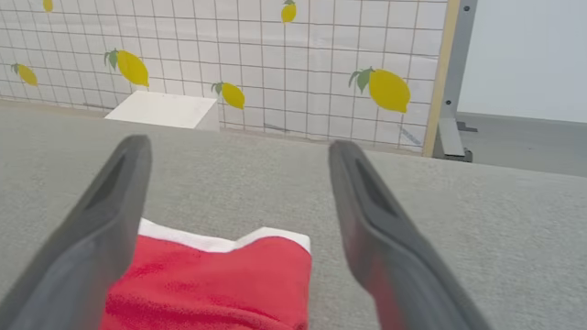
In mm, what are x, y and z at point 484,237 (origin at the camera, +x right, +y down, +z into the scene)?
(137, 51, 362)

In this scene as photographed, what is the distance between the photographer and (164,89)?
40.65 inches

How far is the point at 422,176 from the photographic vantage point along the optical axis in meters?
0.427

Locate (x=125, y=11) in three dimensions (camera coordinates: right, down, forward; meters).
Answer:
(-0.368, -0.338, 0.936)

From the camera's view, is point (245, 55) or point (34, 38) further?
point (34, 38)

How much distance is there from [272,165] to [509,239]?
0.639 ft

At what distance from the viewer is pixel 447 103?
40.45 inches

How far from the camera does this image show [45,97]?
113.2 centimetres

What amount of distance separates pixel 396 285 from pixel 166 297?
197 mm

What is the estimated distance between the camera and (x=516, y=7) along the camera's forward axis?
92.7cm

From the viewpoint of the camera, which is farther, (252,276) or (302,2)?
(302,2)

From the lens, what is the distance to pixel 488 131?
43.12 inches

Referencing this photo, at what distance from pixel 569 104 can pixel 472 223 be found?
2.613ft

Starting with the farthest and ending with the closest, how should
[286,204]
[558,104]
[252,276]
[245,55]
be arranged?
[558,104] > [245,55] > [286,204] > [252,276]

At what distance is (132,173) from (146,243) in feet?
0.645

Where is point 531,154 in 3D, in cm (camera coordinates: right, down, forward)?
(49.2, -2.7, 103.3)

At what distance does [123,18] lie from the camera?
945 mm

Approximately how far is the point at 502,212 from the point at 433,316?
344 millimetres

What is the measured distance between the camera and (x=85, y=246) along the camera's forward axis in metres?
0.078

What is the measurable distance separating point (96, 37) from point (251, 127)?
0.424 metres

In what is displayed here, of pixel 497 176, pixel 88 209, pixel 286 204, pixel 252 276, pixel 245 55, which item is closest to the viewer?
pixel 88 209

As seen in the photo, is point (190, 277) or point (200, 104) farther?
point (200, 104)

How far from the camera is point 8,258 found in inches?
12.57
